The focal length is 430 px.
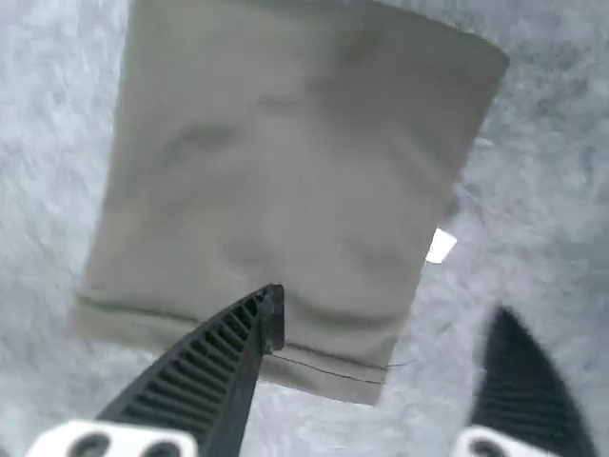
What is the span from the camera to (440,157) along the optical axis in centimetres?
19.8

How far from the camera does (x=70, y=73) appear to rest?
0.654ft

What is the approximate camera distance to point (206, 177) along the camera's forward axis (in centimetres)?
20.9

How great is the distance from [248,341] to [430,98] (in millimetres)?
138

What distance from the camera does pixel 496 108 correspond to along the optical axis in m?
0.190

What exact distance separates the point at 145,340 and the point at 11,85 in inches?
5.66

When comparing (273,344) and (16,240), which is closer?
(273,344)

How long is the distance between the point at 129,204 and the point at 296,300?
0.097 m

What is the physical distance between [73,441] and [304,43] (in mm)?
170

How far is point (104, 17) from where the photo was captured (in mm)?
191

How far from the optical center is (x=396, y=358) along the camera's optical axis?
231mm

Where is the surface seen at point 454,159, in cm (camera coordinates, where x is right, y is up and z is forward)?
(6.5, 3.2, 19.8)

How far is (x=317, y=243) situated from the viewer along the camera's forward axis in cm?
21.5

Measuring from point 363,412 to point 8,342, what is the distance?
0.679 ft

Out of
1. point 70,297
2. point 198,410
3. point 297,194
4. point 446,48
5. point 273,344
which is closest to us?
point 198,410

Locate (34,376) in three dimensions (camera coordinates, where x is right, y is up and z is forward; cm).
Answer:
(-16.4, -8.7, 25.2)

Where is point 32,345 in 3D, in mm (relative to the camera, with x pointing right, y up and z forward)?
(-161, -66, 245)

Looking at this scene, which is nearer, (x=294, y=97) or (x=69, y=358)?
(x=294, y=97)

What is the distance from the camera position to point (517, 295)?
215mm

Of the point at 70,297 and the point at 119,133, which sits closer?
the point at 119,133

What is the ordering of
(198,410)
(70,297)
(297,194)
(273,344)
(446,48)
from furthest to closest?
(70,297) > (297,194) > (446,48) > (273,344) > (198,410)

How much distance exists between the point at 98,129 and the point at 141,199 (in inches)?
1.49

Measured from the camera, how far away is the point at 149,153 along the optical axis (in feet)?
0.682
